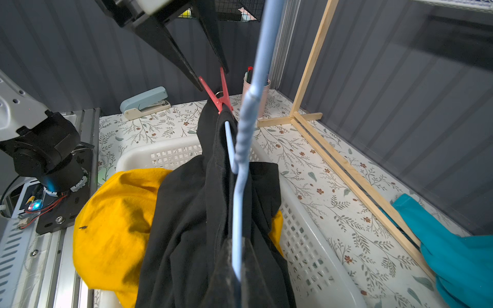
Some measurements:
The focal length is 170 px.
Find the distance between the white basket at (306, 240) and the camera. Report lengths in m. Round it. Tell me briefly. The camera is 0.25 metres from the white basket at (306, 240).
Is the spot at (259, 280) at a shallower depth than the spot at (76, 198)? Yes.
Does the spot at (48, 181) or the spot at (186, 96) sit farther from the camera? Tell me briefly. Looks like the spot at (186, 96).
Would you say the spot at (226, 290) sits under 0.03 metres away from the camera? No.
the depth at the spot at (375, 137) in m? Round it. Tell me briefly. The spot at (375, 137) sits about 0.54 metres away.
